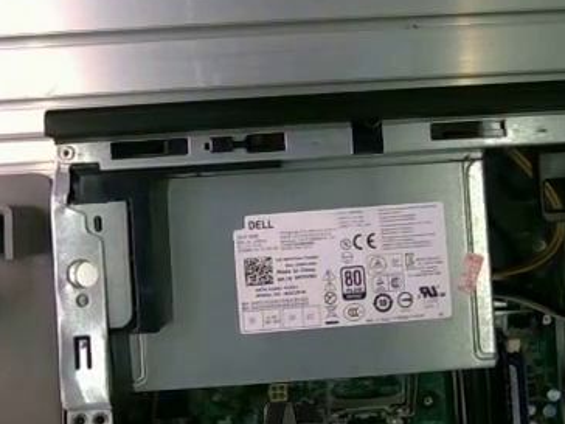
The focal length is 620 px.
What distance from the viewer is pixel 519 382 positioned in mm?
346

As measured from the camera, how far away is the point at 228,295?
22.2 cm

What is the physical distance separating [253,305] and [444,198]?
0.08 meters

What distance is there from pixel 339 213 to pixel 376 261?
0.02 meters

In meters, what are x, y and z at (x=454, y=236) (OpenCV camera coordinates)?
(0.062, 0.009, 0.227)

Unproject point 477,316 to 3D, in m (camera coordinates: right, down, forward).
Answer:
(0.071, 0.038, 0.228)

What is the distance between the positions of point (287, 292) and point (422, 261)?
0.05m

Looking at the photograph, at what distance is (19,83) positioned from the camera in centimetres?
37.2

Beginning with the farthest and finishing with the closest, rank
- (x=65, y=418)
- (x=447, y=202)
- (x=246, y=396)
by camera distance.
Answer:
1. (x=246, y=396)
2. (x=447, y=202)
3. (x=65, y=418)

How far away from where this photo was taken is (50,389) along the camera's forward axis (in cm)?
37.0

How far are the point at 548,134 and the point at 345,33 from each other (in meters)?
0.19

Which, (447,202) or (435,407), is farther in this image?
(435,407)

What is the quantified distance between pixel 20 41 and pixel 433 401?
1.096ft

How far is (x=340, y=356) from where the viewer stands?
0.23 meters

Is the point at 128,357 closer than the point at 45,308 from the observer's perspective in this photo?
Yes

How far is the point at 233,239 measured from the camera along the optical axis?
0.22m

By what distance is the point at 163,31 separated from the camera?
0.38 meters

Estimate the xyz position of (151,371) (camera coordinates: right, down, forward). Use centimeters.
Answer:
(-4.7, 5.7, 22.0)

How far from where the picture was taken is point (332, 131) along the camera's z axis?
21.4cm

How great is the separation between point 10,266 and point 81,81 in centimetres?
12.1

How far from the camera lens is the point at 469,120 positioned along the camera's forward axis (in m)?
0.22

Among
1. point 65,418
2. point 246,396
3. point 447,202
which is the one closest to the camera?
point 65,418
